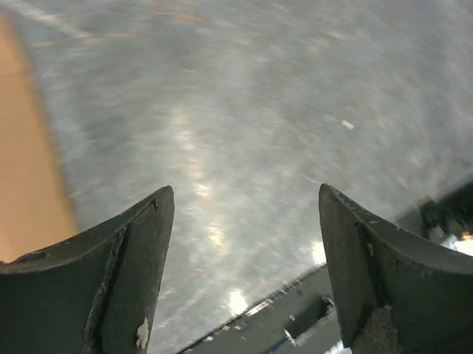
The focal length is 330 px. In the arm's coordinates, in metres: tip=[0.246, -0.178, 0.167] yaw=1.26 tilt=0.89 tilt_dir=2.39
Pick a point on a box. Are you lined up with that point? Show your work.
Box: pixel (23, 214)
Going straight down, the gripper lands at: (163, 160)
Error right in the image ≈ -0.104 m
Error up in the image ≈ -0.032 m
Image right, in the arm's axes = (cos(yaw), sin(yaw)) = (cos(1.26), sin(1.26)) = (0.306, 0.952)
Image up, in the arm's axes = (-sin(yaw), cos(yaw)) = (-0.952, 0.306)
Move = error right × image right + error up × image up = -0.104 × (0.306, 0.952) + (-0.032) × (-0.952, 0.306) = (-0.001, -0.109) m
New position = tip + move = (0.246, -0.178) + (-0.001, -0.109) = (0.245, -0.287) m
Distance to move = √((-0.001)² + (-0.109)²) = 0.109 m
Lined up (within 0.02 m)? 0.109 ≥ 0.02, so no
